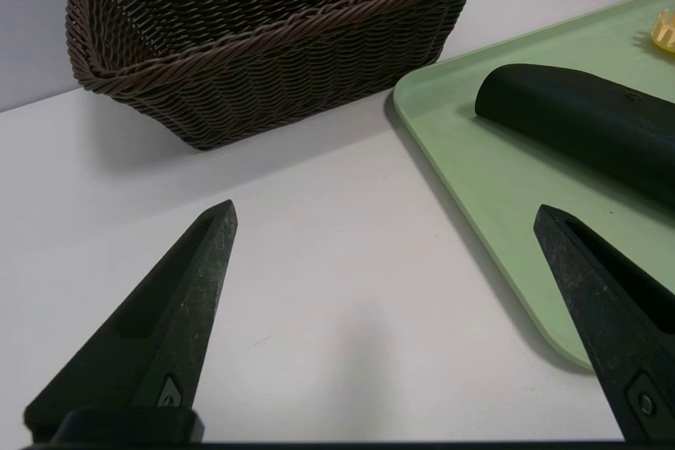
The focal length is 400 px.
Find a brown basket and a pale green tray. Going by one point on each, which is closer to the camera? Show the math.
Brown basket: at (227, 67), depth: about 25.8 cm
Pale green tray: at (505, 175), depth: about 28.5 cm
Comparison: 25.8 < 28.5
Closer to the camera: brown basket
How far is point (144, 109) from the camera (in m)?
0.279
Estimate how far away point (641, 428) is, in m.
0.075
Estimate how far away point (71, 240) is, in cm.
30.4
